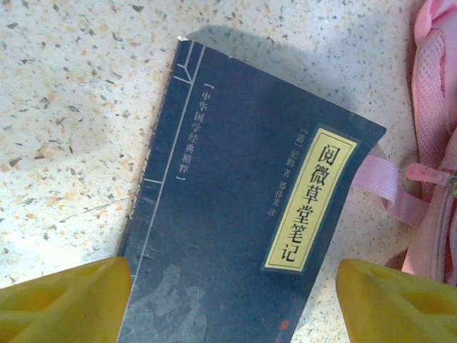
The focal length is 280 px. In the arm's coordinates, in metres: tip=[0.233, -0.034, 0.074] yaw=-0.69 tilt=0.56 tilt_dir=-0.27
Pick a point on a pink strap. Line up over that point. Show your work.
Pink strap: pixel (382, 187)
Going straight down, the gripper lands at: (177, 214)
Offset right in the image ≈ 0.159 m
Offset up in the image ≈ -0.009 m, ignoring height (the point only appears above the landing spot because of the viewpoint)
Image right, in the arm's axes = (cos(yaw), sin(yaw)) = (cos(-0.69), sin(-0.69)) = (0.771, -0.637)
Image up, in the arm's axes = (-sin(yaw), cos(yaw)) = (0.637, 0.771)
Move = offset right × image right + offset up × image up = 0.159 × (0.771, -0.637) + (-0.009) × (0.637, 0.771) = (0.117, -0.108) m
Target = tip + move = (0.233, -0.034) + (0.117, -0.108) = (0.350, -0.142) m
Length of the move = √(0.117² + (-0.108)²) = 0.159 m
Lined up before moving (within 0.02 m)? 0.159 ≥ 0.02, so no
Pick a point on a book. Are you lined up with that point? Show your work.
Book: pixel (235, 236)
Going straight down, the gripper lands at: (177, 214)
Offset right in the image ≈ 0.033 m
Offset up in the image ≈ -0.019 m
Image right, in the arm's axes = (cos(yaw), sin(yaw)) = (cos(-0.69), sin(-0.69)) = (0.771, -0.637)
Image up, in the arm's axes = (-sin(yaw), cos(yaw)) = (0.637, 0.771)
Move = offset right × image right + offset up × image up = 0.033 × (0.771, -0.637) + (-0.019) × (0.637, 0.771) = (0.013, -0.036) m
Target = tip + move = (0.233, -0.034) + (0.013, -0.036) = (0.246, -0.070) m
Length of the move = √(0.013² + (-0.036)²) = 0.038 m
Lined up (within 0.02 m)? 0.038 ≥ 0.02, so no
